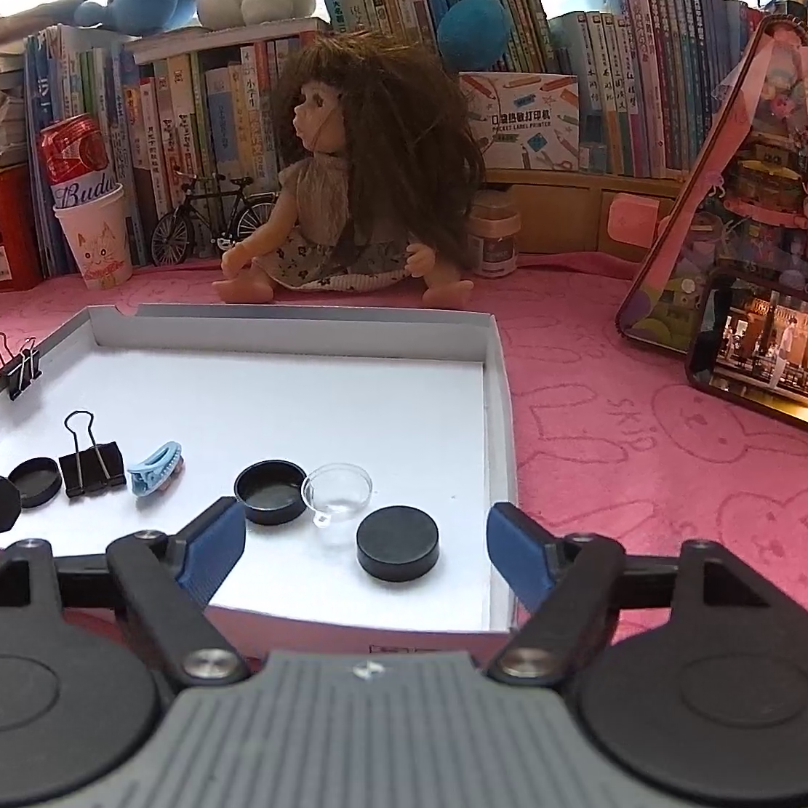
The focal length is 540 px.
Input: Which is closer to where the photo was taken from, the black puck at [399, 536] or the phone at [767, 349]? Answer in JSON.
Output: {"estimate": "black puck"}
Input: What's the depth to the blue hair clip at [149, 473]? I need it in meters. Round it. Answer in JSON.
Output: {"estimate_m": 0.24}
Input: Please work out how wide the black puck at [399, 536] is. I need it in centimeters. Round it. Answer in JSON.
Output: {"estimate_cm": 3}
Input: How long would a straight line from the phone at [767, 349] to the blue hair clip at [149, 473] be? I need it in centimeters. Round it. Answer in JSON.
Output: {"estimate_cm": 36}
